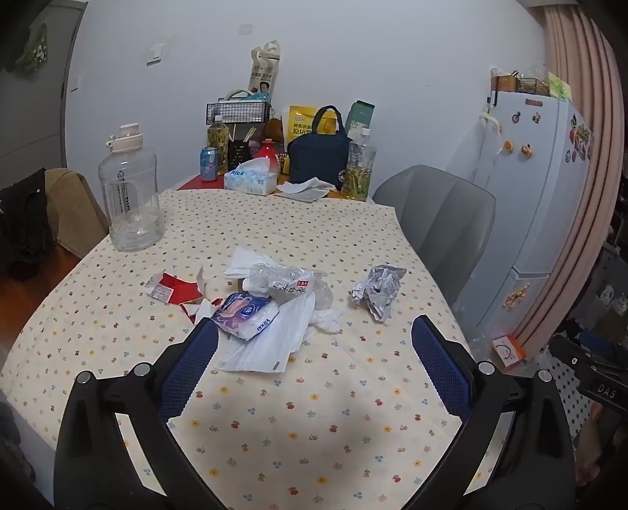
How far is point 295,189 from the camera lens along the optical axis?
742 mm

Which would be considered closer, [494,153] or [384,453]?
[384,453]

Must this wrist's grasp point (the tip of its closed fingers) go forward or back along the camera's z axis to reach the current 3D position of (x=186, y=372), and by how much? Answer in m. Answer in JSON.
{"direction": "back", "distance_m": 0.057}

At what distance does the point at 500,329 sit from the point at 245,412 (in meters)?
1.456

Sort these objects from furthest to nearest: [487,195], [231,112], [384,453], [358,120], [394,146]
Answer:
[394,146], [358,120], [231,112], [487,195], [384,453]

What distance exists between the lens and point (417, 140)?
1.044 m

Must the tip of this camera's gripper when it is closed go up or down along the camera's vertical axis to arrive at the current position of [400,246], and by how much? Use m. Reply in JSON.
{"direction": "up", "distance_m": 0.044}

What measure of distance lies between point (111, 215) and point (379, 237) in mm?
558

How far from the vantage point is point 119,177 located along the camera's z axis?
0.949 ft

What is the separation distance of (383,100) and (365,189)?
57.8 cm

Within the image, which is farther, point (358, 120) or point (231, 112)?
point (358, 120)

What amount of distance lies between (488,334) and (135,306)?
1.492m

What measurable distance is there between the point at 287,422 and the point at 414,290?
29.2 cm

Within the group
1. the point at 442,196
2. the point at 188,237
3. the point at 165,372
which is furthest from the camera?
the point at 442,196

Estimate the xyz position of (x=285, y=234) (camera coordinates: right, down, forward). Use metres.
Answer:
(-0.057, -0.034, 0.483)

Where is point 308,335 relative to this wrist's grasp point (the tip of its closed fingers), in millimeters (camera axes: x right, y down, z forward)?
(-6, 65, 144)

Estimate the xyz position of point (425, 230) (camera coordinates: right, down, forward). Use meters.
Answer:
(0.398, -0.073, 0.795)

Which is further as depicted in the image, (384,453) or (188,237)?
(188,237)

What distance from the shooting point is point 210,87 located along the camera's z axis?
2.805 feet

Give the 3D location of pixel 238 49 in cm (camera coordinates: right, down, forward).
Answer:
(-34.2, -92.2, 77.4)

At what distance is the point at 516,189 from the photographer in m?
0.809

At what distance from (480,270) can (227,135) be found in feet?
4.479

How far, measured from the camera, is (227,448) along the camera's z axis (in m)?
0.144

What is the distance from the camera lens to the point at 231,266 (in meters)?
0.303

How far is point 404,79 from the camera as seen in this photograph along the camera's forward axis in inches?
34.76

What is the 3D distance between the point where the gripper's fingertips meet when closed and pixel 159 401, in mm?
92

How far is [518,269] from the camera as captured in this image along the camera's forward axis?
0.813 meters
